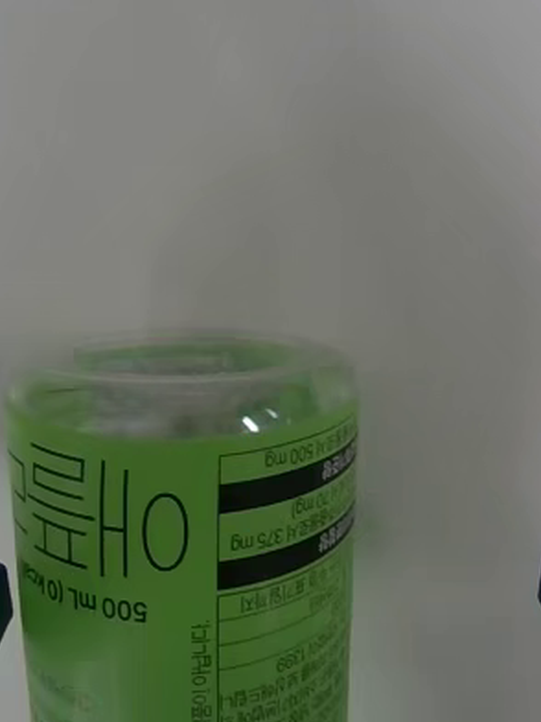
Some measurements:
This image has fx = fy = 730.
1. What's the distance to the spot at (6, 129) from the camera position in inches? Reply in plain English.
Approximately 6.4 inches.
2. What's the distance to the spot at (310, 347) from the camera position in inches? Reply in plain English.
Approximately 6.4 inches.
3. What's the distance to the spot at (332, 431) from the camera position in inches? Reply in plain English.
Approximately 4.6 inches.
